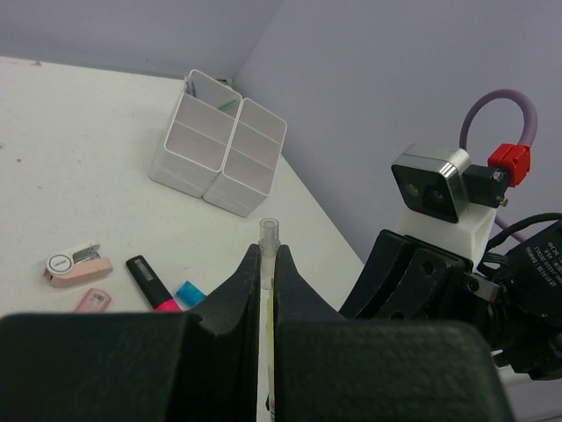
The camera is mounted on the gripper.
**Question:** Give me the depth of point [75, 86]. I need it in centimeters. Return JSON.
**Answer:** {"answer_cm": 57.1}

**Question:** Is the gap between the camera and point [248, 21] smaller than 40 cm? Return JSON.
**Answer:** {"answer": false}

**Question:** Find the real distance, not the image one, between point [75, 86] and point [530, 26]. I need it in centimeters. Return JSON.
**Answer:** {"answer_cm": 76.5}

**Question:** Is the gap between the camera and point [90, 143] smaller than 21 cm? Return JSON.
**Answer:** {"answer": false}

